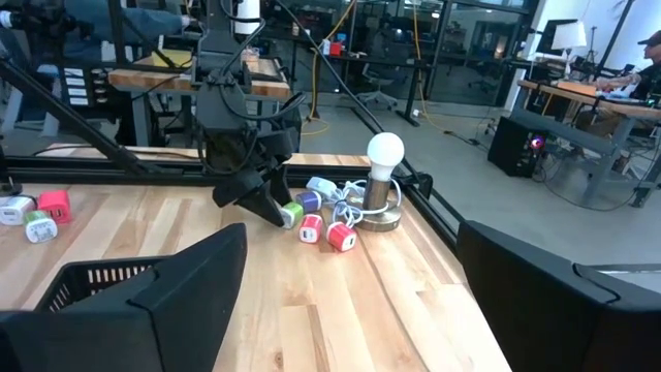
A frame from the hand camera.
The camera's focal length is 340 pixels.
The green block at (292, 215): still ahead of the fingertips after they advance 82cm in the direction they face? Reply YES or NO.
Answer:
NO.
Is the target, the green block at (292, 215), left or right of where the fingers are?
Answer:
The side of the gripper that the green block at (292, 215) is on is the left.
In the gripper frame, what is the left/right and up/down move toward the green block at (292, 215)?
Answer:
The alignment correction needed for the green block at (292, 215) in gripper coordinates is 6.8cm to the left and 17.2cm down.
